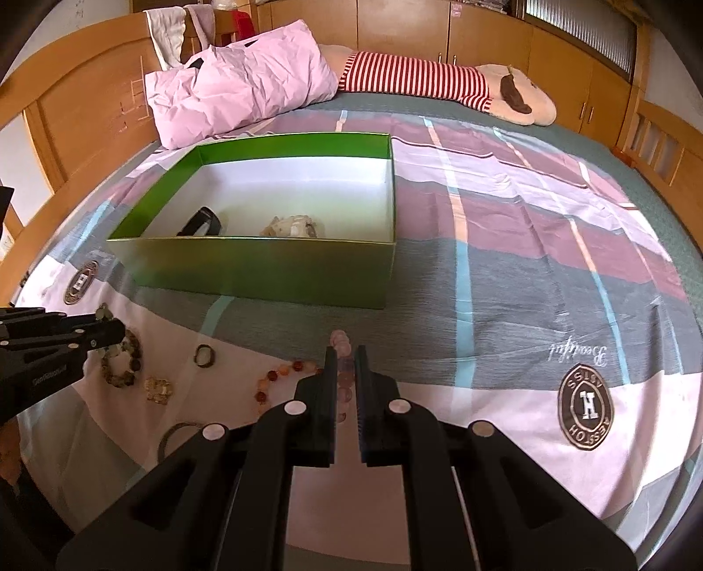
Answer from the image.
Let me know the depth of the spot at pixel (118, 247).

0.19 m, roughly.

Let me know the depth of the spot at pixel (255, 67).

0.51 m, roughly.

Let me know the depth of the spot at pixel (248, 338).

0.21 m, roughly.

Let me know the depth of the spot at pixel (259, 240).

0.17 m, roughly.

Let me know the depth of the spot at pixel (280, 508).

0.04 m, roughly.

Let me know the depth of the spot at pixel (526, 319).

0.21 m, roughly.

